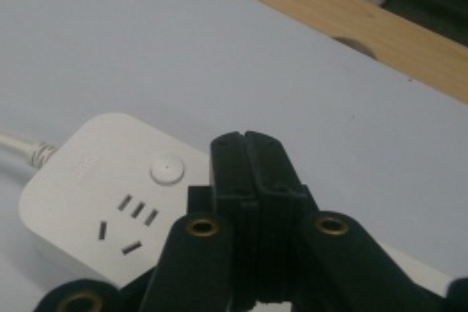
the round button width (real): 0.5 inches
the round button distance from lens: 6.6 inches
